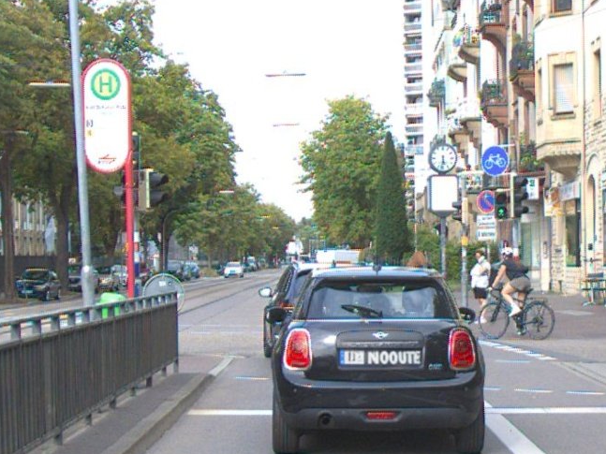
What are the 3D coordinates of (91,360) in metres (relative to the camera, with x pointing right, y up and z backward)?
(-1.77, -1.07, -12.72)

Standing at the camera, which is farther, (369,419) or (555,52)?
(555,52)

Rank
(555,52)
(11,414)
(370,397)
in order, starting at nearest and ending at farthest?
(11,414) < (370,397) < (555,52)

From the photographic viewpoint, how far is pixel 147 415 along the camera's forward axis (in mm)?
13365

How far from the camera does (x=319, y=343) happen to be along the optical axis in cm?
1121

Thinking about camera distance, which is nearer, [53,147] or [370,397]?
[370,397]

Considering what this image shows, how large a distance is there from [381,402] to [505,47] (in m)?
59.2

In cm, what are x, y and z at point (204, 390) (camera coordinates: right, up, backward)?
(-112, -178, -1735)

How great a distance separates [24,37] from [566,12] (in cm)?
2183

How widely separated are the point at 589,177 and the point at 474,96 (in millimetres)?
29065

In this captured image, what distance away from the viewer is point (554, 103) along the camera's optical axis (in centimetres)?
4782

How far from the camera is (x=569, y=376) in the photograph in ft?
63.1

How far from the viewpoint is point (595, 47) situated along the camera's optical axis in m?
45.2

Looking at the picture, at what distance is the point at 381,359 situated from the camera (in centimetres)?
1126

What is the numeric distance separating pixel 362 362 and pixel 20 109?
50185 mm

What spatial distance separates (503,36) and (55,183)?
24.8 metres

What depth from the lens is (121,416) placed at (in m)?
13.1

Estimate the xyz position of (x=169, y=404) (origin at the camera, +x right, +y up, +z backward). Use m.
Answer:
(-1.26, -1.61, -14.43)

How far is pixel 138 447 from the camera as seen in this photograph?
37.8 feet

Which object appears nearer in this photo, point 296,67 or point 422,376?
point 422,376

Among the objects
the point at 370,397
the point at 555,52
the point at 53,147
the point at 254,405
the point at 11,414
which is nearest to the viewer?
the point at 11,414

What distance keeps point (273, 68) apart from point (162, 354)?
4625cm

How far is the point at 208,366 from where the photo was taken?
824 inches
